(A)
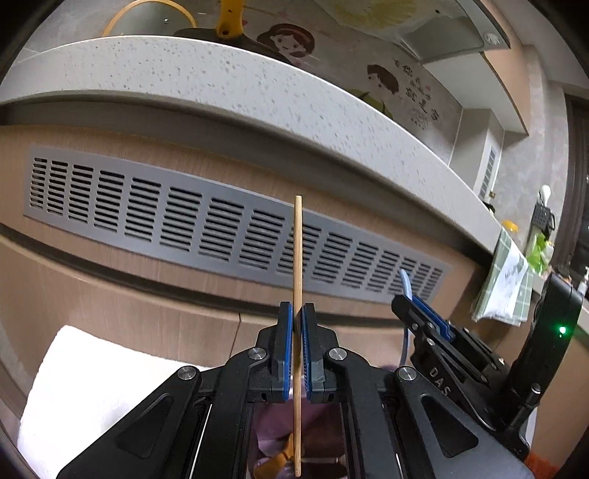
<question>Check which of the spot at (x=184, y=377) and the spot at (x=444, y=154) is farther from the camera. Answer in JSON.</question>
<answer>{"value": "spot at (x=444, y=154)"}</answer>
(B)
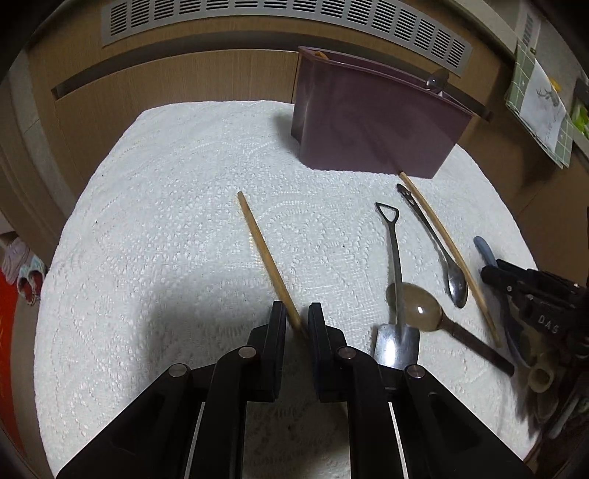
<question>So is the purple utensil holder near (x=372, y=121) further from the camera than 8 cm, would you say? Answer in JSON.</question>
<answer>{"value": true}</answer>
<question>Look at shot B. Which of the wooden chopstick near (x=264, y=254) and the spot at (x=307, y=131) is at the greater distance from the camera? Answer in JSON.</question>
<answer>{"value": "spot at (x=307, y=131)"}</answer>
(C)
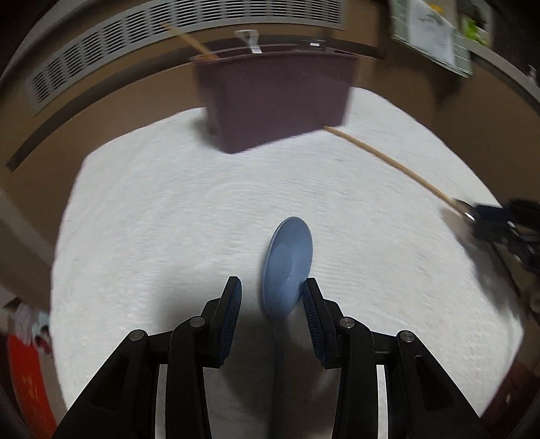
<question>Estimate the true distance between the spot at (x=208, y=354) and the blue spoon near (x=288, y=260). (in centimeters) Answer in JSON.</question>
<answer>{"value_cm": 7.3}</answer>
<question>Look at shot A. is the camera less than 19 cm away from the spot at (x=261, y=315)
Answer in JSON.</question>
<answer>{"value": false}</answer>
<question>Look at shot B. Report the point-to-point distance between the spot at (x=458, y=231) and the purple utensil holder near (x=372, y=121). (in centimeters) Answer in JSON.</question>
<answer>{"value_cm": 14.3}</answer>
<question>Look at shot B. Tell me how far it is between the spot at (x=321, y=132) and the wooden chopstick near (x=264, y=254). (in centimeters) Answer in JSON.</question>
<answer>{"value_cm": 11.3}</answer>
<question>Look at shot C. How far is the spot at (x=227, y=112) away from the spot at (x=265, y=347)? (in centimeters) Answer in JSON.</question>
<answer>{"value_cm": 19.5}</answer>
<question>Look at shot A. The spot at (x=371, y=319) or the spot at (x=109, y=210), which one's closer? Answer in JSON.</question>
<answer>{"value": "spot at (x=109, y=210)"}</answer>
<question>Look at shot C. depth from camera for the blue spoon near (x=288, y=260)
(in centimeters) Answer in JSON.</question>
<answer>{"value_cm": 12.3}</answer>
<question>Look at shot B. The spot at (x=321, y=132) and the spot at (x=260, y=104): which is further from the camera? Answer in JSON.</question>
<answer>{"value": "spot at (x=260, y=104)"}</answer>
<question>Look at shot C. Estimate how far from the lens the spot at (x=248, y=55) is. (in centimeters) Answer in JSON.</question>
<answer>{"value_cm": 13.1}</answer>
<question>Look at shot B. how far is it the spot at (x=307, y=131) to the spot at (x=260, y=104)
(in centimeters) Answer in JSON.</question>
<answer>{"value_cm": 15.5}</answer>
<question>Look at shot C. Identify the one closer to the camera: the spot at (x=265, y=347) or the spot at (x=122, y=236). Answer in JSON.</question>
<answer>{"value": "spot at (x=265, y=347)"}</answer>
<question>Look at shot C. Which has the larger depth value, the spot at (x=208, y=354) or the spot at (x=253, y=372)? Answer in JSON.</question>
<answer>{"value": "spot at (x=253, y=372)"}</answer>
